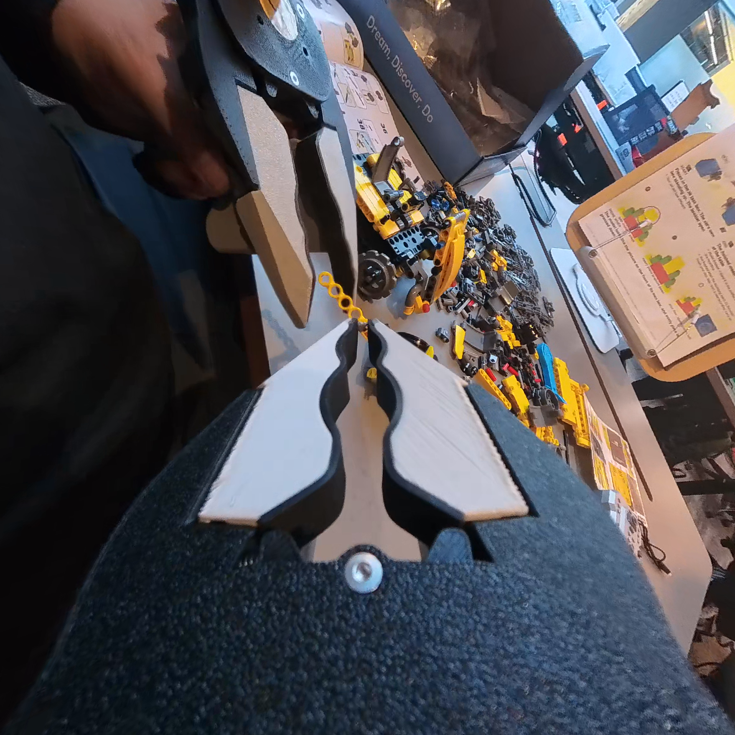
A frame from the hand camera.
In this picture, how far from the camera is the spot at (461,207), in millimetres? 463mm
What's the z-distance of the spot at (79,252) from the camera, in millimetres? 128mm
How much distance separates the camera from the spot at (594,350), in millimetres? 615mm
